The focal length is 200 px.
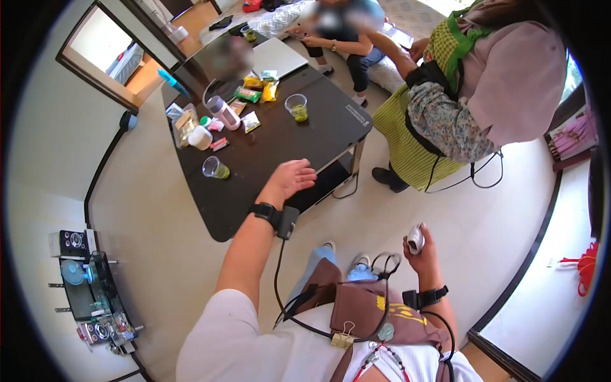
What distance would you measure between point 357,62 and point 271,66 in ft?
1.55

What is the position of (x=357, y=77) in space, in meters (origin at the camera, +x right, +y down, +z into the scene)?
(0.296, -0.664, 0.962)

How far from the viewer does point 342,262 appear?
110.7 centimetres

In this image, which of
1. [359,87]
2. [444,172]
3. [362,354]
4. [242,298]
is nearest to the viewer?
[362,354]

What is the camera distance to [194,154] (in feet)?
2.56

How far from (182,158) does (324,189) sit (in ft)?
2.72

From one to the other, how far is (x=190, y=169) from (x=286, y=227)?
2.084 ft

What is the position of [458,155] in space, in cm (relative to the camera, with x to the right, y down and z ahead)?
(26.3, -6.4, 25.8)

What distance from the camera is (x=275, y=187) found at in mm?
433

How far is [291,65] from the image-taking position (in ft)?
2.49

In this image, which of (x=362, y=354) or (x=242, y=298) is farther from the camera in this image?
(x=242, y=298)

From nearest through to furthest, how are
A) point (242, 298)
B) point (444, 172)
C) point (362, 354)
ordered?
point (362, 354), point (242, 298), point (444, 172)

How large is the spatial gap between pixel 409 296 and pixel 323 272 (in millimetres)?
324

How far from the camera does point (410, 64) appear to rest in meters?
0.29

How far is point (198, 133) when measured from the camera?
73.5 cm

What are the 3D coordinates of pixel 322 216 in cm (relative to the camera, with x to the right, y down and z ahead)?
(10.3, 14.6, 119.7)

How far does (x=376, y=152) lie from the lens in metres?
1.24

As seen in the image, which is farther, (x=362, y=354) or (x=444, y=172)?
(x=444, y=172)

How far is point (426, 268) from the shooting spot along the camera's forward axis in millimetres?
356

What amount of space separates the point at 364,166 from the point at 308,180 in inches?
32.70

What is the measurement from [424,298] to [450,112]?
0.39 m

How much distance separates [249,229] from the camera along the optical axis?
367 millimetres
